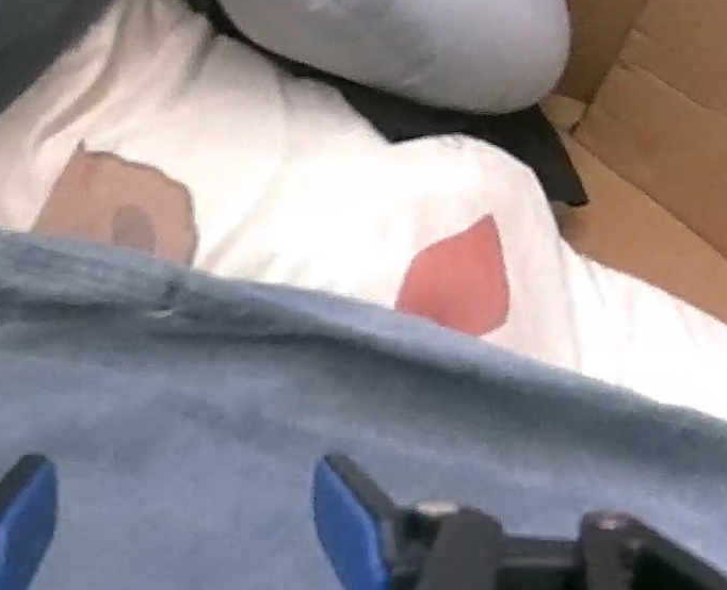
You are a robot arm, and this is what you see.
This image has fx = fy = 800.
Which is nearer in depth, pixel column 89, row 432 or pixel column 390, row 141? -> pixel column 89, row 432
So how far is pixel column 390, row 141 from pixel column 528, row 76? -> 4.1 inches
Say which is nearer to the lens: pixel column 498, row 145 or pixel column 37, row 231. -> pixel column 37, row 231
From where the camera stands, is pixel column 528, row 76 or pixel column 10, row 96 closer? -> pixel column 10, row 96
Let me know the depth of pixel column 715, row 334. -> 19.7 inches
